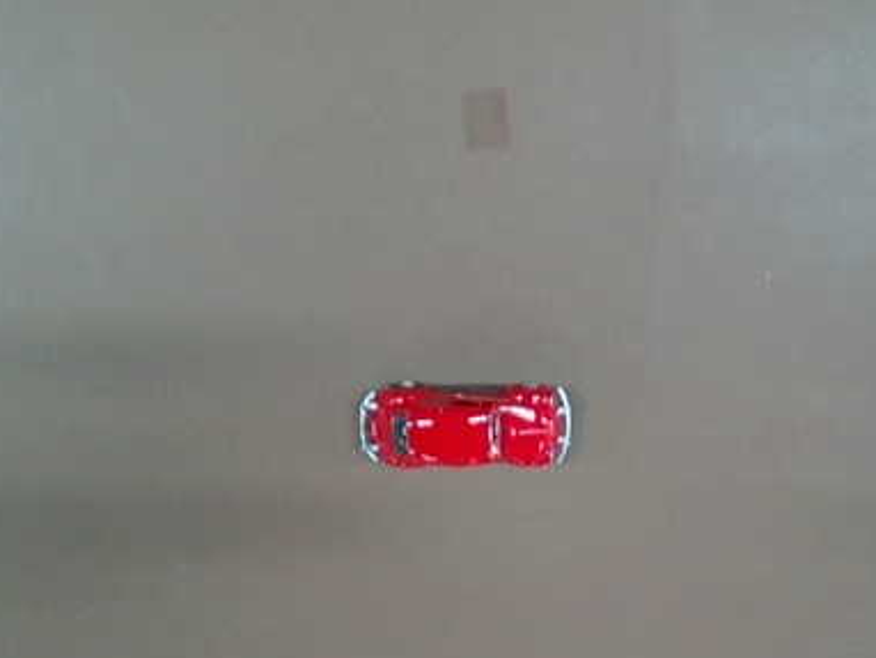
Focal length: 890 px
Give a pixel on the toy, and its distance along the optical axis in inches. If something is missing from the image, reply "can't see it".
(464, 427), 19 inches

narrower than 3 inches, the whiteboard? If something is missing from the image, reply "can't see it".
can't see it

